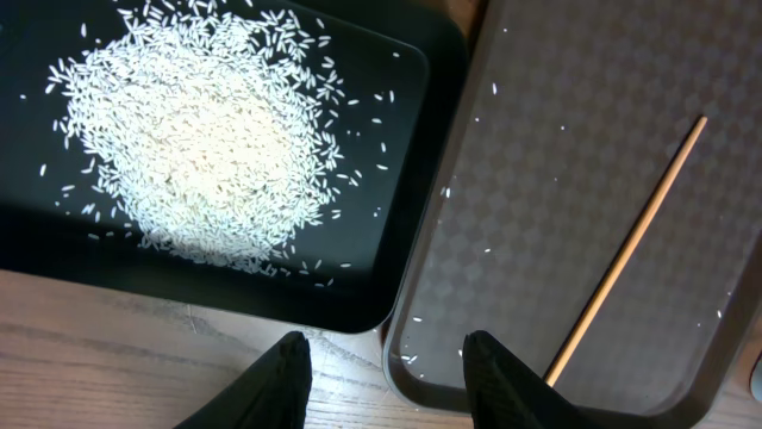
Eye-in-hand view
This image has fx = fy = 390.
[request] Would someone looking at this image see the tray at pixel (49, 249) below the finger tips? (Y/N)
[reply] N
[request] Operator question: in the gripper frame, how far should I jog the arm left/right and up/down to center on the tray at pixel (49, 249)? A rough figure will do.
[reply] 19 cm left, 4 cm down
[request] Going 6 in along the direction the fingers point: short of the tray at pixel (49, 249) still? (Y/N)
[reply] N
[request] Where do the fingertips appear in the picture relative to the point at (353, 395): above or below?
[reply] above
